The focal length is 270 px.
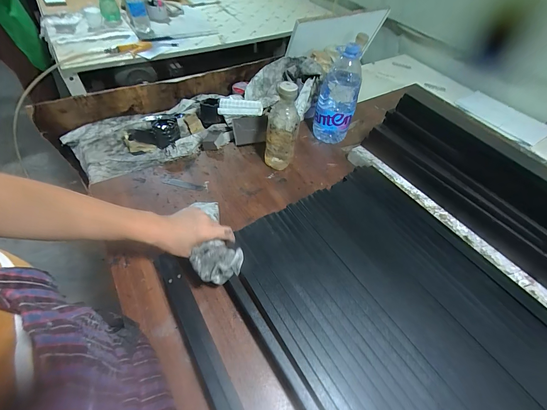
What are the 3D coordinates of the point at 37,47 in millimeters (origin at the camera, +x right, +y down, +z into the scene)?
(-1299, -871, 1464)

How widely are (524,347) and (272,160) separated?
0.588 m

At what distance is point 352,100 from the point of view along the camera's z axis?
66.1cm

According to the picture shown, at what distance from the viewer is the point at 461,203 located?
0.568 meters

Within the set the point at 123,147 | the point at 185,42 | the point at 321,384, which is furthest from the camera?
the point at 185,42

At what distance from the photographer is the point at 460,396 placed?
37.8cm

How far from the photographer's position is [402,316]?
0.444m

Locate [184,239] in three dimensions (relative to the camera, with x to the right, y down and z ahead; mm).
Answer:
(-141, 54, 421)

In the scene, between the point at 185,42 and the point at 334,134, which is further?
the point at 185,42

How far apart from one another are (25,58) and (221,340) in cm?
198.8

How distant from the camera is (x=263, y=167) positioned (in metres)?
0.690

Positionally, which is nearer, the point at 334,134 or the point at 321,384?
the point at 321,384

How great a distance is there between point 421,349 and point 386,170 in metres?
0.395

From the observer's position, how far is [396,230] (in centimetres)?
54.4

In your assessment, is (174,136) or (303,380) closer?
(303,380)

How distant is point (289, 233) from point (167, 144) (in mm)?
410

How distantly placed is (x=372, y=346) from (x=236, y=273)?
246 mm

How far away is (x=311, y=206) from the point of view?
22.24 inches

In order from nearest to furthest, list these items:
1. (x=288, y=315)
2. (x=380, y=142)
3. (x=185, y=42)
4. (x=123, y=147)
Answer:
(x=288, y=315) → (x=380, y=142) → (x=123, y=147) → (x=185, y=42)

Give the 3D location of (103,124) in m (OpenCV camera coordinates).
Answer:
(-0.469, -0.222, 0.733)

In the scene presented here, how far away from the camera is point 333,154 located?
73.9cm

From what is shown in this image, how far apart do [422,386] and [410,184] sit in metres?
0.411

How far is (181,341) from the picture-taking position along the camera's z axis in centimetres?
43.1
